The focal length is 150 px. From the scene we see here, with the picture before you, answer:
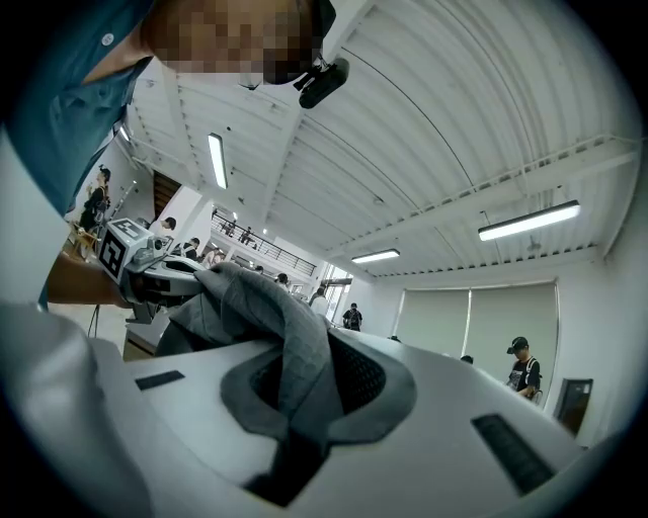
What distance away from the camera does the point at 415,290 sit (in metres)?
3.369

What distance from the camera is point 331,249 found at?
3708 mm

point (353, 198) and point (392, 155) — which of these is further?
point (353, 198)

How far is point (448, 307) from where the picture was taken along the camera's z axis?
2.554m

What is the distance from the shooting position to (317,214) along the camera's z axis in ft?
8.555

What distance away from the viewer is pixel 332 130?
118.0cm

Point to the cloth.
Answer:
[265,305]

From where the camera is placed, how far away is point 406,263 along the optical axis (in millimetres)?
3106

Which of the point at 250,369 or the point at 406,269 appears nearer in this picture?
the point at 250,369

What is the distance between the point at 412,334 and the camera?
3004 mm

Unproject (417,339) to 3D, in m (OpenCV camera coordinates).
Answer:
(2.061, 1.810, 2.843)

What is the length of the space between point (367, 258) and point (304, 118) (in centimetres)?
227.4

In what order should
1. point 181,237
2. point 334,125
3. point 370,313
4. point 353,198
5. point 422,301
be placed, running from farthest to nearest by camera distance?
point 370,313
point 422,301
point 181,237
point 353,198
point 334,125

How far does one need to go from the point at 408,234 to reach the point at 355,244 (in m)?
1.005

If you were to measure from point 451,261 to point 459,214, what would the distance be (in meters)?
1.487

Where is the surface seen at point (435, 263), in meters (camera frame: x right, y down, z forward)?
(2.191, 0.120, 2.624)

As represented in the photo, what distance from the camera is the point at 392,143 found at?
1108 mm

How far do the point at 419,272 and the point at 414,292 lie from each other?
0.531m
